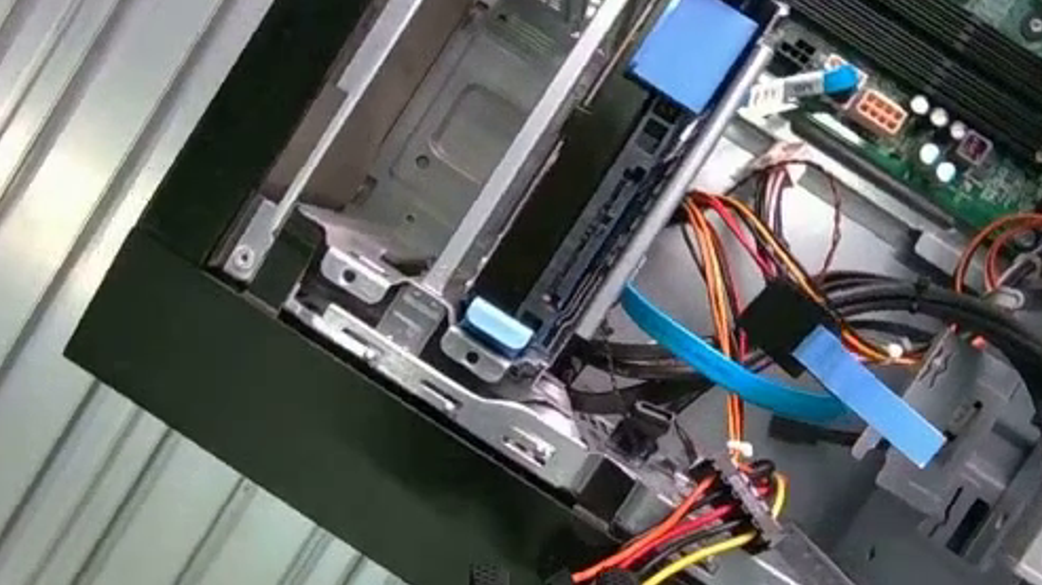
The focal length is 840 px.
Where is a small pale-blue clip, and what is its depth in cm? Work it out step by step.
Location: (497, 324)
Opposite edges: (465, 308), (526, 346)
Apparent size = sqrt((526 - 465)^2 + (346 - 308)^2) = 72 px
Real size: about 1.7 cm
Depth = focal length * real size / apparent size = 840 * 1.7 / 72 = 19.8 cm
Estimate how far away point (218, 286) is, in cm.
19.1
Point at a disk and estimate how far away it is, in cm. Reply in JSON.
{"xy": [613, 195], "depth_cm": 20.7}
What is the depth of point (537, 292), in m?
0.21
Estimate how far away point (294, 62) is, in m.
0.19
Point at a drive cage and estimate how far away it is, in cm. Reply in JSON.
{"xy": [442, 121], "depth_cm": 35.9}
